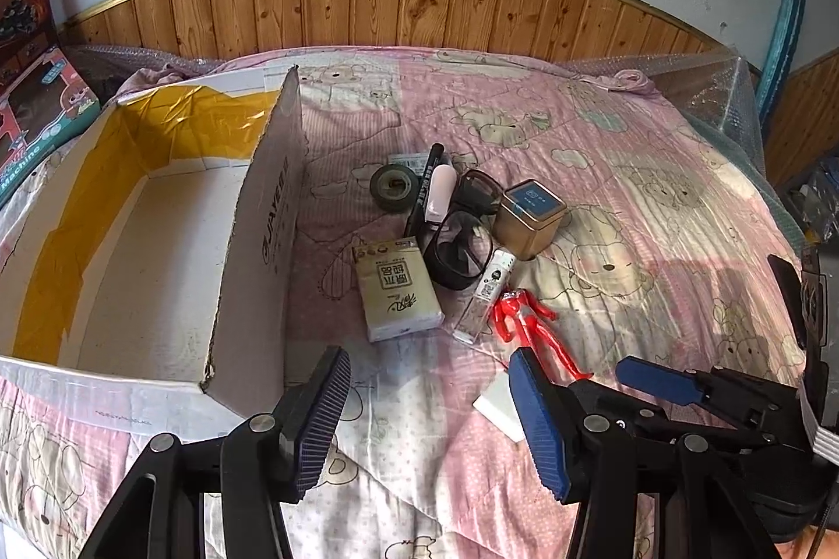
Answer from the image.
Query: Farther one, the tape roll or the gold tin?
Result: The tape roll.
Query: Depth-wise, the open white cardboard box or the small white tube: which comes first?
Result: The open white cardboard box.
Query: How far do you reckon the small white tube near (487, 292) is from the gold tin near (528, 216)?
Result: Around 7.5 centimetres.
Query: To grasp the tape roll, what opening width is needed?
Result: Around 5.0 centimetres.
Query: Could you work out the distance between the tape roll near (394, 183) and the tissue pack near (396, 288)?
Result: Around 14.0 centimetres.
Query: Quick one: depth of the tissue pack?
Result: Around 26.2 centimetres.
